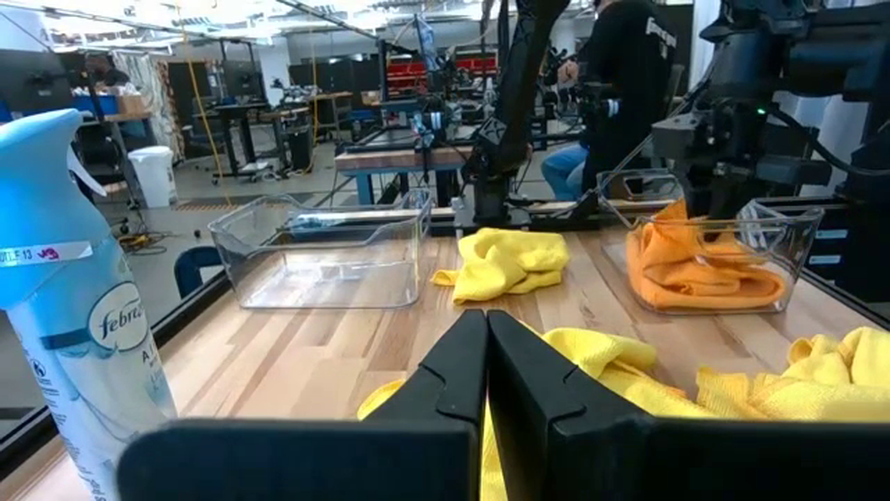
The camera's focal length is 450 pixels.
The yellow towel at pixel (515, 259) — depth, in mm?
560
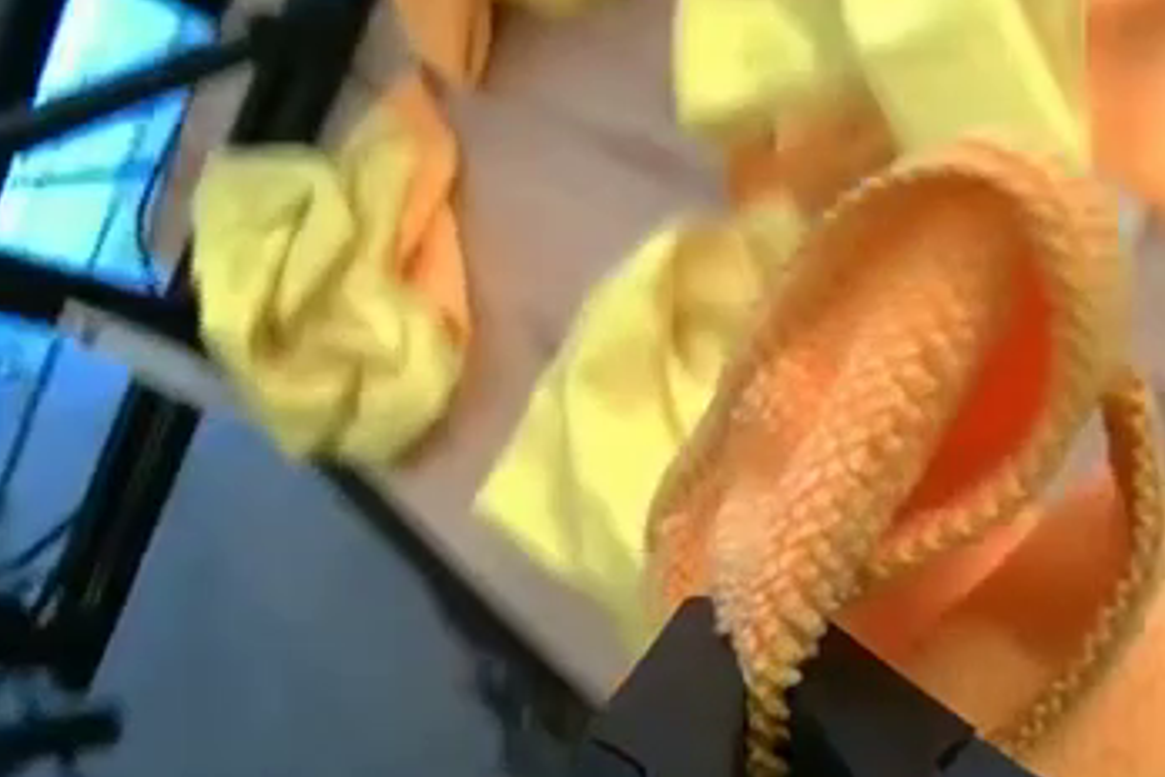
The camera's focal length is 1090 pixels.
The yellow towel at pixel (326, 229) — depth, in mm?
565
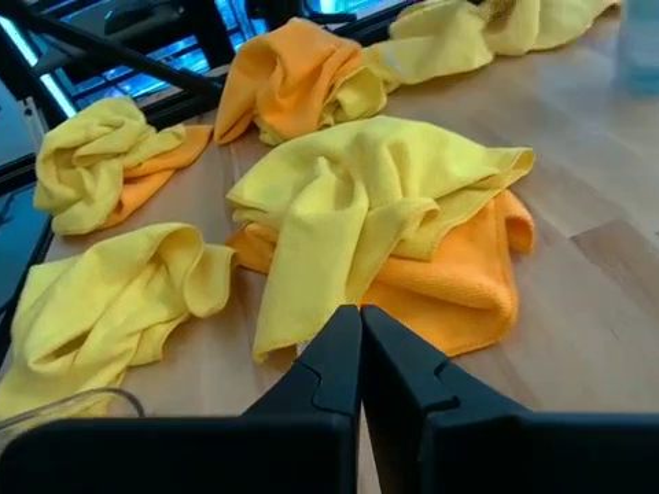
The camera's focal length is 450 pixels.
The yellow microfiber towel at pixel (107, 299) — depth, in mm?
343
